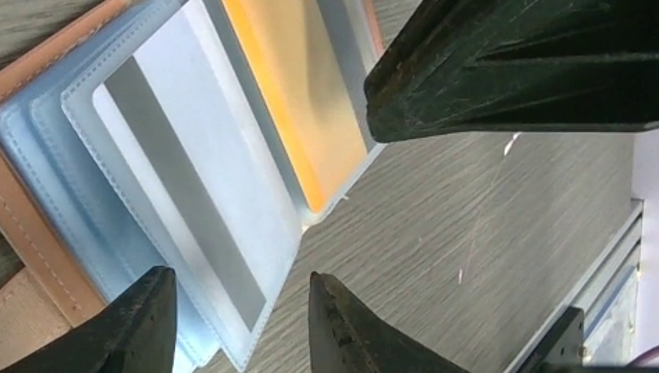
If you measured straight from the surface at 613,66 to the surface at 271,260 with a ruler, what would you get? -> Approximately 110mm.
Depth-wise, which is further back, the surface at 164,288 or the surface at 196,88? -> The surface at 196,88.
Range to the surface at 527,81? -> Approximately 175mm.
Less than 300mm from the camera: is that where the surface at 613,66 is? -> Yes.
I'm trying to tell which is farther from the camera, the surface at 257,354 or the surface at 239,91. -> The surface at 257,354.
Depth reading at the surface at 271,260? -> Approximately 192mm.
